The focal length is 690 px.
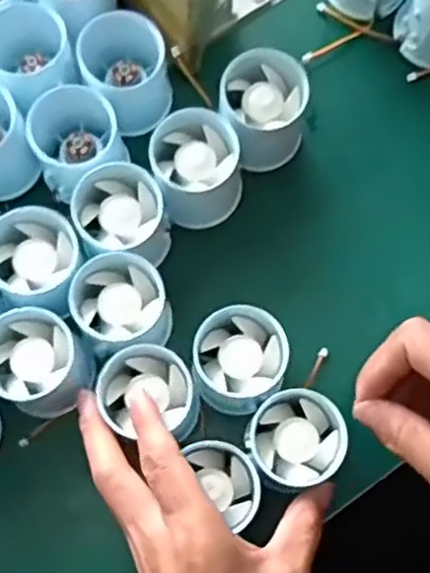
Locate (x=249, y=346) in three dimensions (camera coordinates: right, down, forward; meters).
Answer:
(0.019, 0.034, 0.386)

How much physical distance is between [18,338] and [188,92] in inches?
7.96

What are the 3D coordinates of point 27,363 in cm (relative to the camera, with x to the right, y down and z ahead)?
(-10.5, 4.4, 38.4)

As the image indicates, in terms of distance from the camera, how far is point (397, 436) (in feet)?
1.10

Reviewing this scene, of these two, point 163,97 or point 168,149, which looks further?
point 163,97

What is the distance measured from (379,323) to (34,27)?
0.921 ft

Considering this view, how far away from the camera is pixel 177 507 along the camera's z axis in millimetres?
316

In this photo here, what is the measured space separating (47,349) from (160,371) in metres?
0.06

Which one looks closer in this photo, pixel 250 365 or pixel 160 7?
pixel 250 365

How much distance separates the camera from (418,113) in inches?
19.20

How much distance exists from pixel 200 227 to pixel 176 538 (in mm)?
206

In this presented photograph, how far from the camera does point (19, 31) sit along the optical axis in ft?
1.47

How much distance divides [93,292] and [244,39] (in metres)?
0.23

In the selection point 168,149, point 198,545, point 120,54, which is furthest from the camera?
point 120,54

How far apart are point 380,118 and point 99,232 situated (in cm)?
20.9

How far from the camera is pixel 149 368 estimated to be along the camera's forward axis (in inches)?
15.14

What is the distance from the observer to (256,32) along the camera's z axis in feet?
1.67

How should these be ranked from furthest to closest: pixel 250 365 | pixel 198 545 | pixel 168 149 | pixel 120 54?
pixel 120 54, pixel 168 149, pixel 250 365, pixel 198 545

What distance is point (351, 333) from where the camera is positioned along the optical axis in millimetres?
429

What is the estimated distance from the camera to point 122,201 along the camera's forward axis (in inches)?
16.26

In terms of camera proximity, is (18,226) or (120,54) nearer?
(18,226)

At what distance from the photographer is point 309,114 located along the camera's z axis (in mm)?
480

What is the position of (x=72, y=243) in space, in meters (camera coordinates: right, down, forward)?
(-0.080, -0.023, 0.397)
